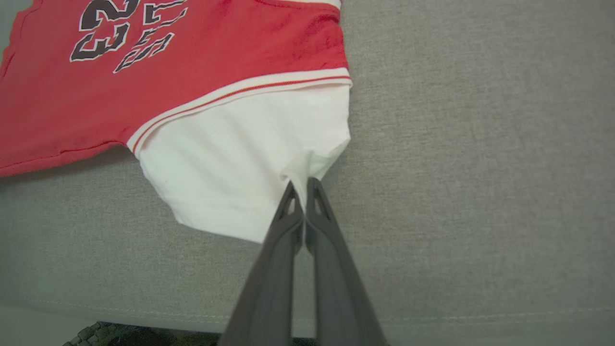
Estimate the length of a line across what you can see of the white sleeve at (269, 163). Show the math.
True size ≈ 14.7 cm
Endpoints: (162, 199), (349, 137)
Size in the image = sqrt((349 - 162)^2 + (199 - 137)^2) = 197 px
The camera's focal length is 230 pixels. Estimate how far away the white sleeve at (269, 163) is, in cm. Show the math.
Distance = focal length * true size / size in the image = 230 * 14.7 / 197 = 17.2 cm
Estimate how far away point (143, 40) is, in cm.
21.7
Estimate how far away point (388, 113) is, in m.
0.17
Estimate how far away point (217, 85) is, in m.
0.18
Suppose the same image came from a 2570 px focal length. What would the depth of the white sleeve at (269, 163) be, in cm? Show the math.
Distance = focal length * true size / size in the image = 2570 * 14.7 / 197 = 191.8 cm
